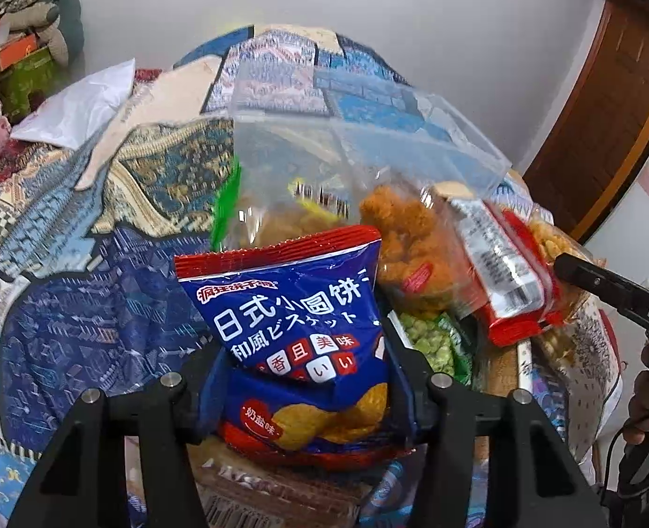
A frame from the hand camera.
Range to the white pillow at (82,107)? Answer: roughly 0.490 metres
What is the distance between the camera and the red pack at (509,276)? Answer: roughly 0.135 metres
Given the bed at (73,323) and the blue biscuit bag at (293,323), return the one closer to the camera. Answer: the blue biscuit bag
